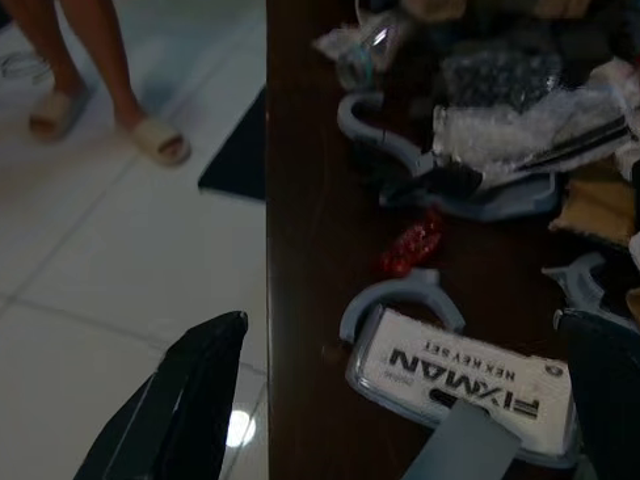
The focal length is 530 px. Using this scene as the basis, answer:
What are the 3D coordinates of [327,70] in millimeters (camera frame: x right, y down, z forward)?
(6, -135, 424)

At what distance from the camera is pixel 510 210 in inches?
11.78

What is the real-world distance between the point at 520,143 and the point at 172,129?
113.1cm

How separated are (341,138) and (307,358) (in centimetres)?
17.3

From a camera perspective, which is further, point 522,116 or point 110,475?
point 522,116

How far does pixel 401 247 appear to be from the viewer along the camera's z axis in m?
0.286

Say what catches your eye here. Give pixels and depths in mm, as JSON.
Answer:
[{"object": "white FIXMAN package", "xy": [476, 380], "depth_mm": 223}]

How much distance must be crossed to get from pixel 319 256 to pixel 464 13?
20.5 centimetres

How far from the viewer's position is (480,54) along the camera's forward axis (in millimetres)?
293

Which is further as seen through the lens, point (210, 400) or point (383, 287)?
point (383, 287)

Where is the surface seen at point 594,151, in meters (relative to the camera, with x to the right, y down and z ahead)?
(0.156, -0.050, 0.289)

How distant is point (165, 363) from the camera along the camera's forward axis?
87 mm

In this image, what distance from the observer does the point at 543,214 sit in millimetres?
304

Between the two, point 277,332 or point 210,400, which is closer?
point 210,400

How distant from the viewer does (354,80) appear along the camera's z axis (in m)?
0.386

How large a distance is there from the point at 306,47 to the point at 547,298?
0.295 metres

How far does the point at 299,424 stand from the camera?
21.9cm

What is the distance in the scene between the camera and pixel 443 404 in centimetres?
21.4
